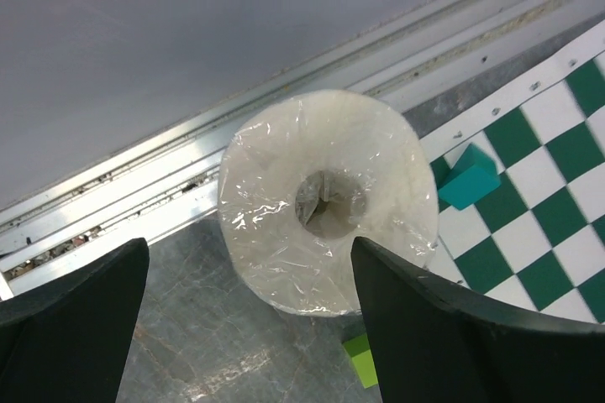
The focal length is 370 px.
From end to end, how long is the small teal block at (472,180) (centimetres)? 4.4 cm, roughly.
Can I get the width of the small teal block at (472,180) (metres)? Maybe 0.030 m.
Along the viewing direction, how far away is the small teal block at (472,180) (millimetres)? It's 264 mm away.
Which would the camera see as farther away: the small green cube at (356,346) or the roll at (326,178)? The small green cube is further away.
